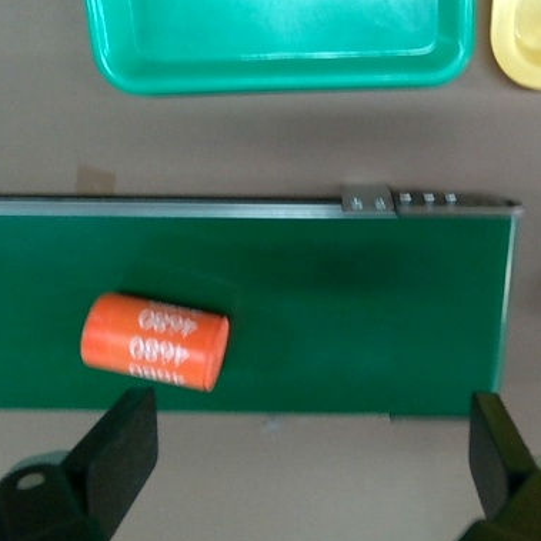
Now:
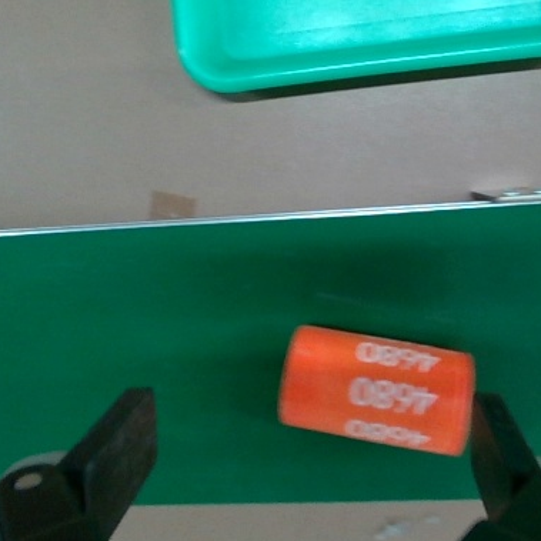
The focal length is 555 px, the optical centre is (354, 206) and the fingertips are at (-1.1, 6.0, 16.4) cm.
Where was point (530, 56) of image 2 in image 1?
[389, 84]
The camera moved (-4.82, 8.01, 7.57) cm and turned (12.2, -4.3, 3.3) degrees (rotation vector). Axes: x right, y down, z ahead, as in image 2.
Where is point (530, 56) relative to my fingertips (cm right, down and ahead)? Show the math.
In image 1: (389, 84)
Lens distortion: small
Without the rotation = (389, 84) rotated by (-12.2, 4.3, -3.3) degrees = (426, 201)
Shift in y = 201 - 56 = 145 px
Pixels from centre = 201 - 206 = -5 px
Depth = (focal length * move down - pixels from centre * move ahead) / shift = (555 * 8.01 - (-5) * 7.57) / 145 = (4445.55 - (-37.85)) / 145 = 4483.4 / 145 = 30.9 cm
Right of the camera = (x - centre x) * depth / focal length = (530 - 354) * 30.9 / 555 = 9.8 cm
Down from the camera = (y - centre y) * depth / focal length = (56 - 206) * 30.9 / 555 = -8.4 cm
From the fingertips = (right, down, depth) - fingertips = (9.8, -8.4, 30.9) - (-1.1, 6.0, 16.4) = (10.9, -14.4, 14.5) cm
Between the fingers? no
